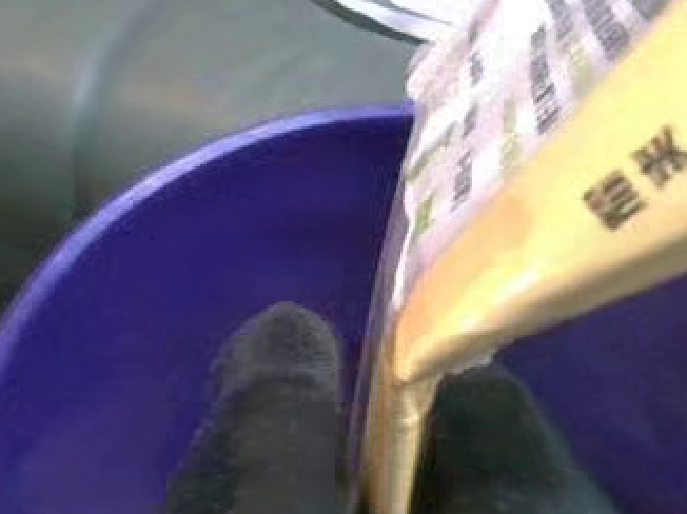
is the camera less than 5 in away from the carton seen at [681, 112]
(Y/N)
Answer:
Y
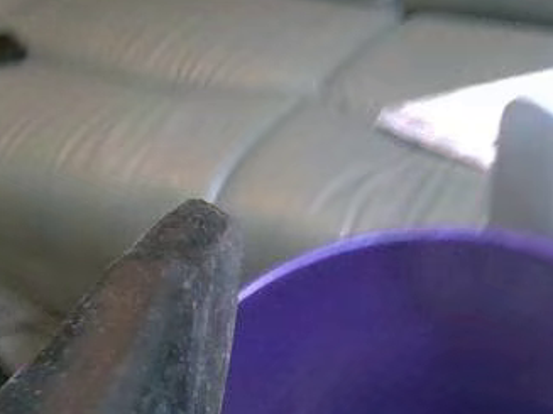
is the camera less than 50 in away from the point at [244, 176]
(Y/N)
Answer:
Y
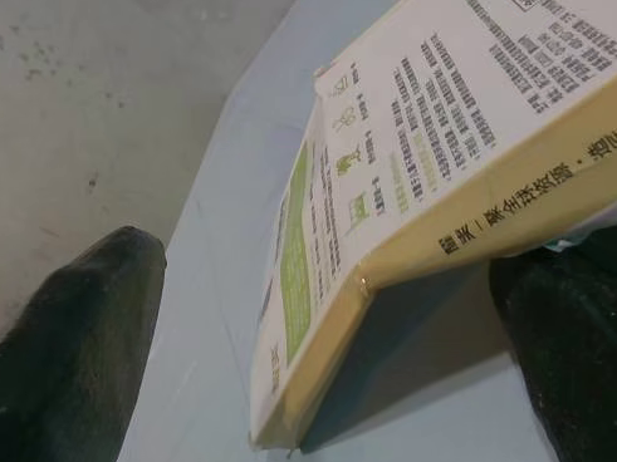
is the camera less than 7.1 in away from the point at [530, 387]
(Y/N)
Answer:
Y
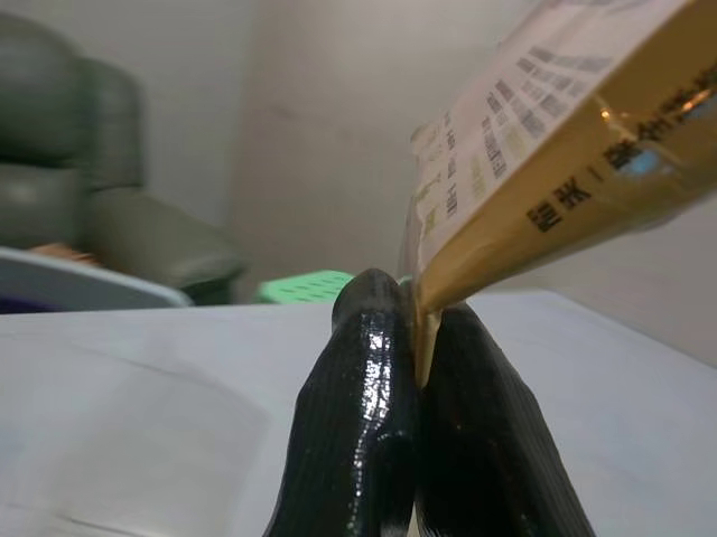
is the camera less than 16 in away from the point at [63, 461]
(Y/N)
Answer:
Y
